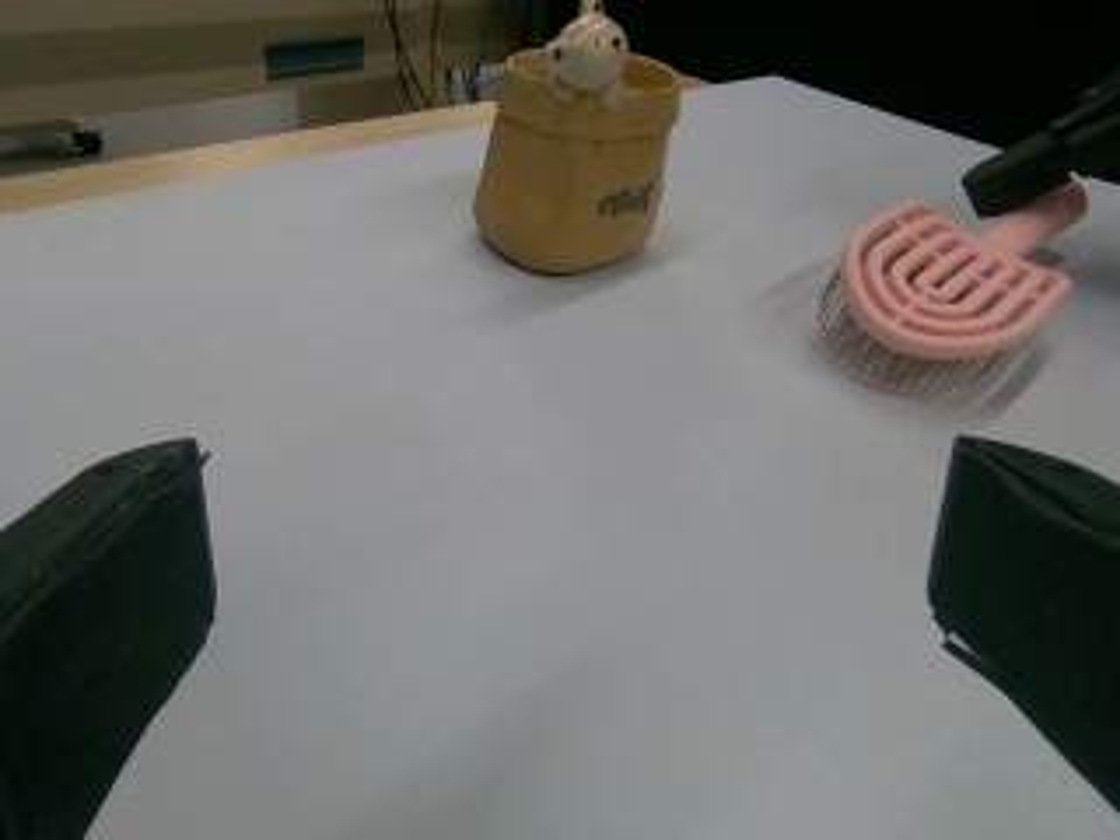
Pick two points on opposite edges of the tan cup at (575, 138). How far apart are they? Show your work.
True size ≈ 7.4 cm
Opposite edges: (495, 121), (666, 159)
Apparent size = √((666 − 495)² + (159 − 121)²) = 175 px
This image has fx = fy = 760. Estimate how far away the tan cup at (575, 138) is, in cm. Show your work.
Distance = focal length × true size ÷ apparent size = 760 × 7.4 ÷ 175 = 32.1 cm
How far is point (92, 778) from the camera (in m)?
0.066
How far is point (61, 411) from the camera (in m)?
0.236
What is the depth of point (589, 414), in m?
0.259
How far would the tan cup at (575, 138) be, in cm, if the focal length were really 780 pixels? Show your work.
Distance = focal length × true size ÷ apparent size = 780 × 7.4 ÷ 175 = 33.0 cm
